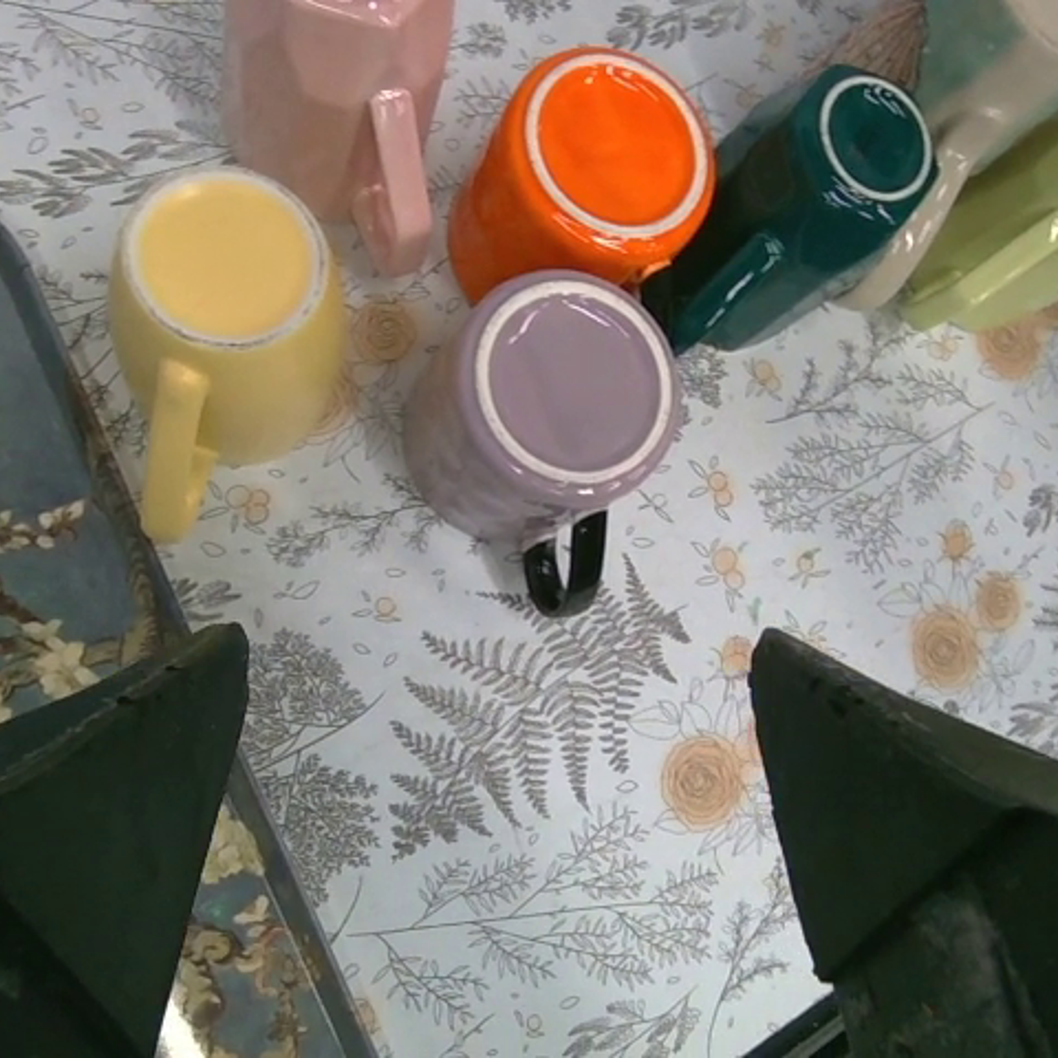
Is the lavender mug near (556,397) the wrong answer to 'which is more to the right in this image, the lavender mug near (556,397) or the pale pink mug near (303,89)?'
No.

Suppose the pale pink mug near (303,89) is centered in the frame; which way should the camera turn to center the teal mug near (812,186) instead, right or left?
Right.

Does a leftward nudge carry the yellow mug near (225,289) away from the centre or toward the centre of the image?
Away from the centre.

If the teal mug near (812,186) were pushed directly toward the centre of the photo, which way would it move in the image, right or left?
Left.

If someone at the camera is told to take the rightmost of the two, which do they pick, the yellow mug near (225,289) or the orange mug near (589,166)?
The orange mug.

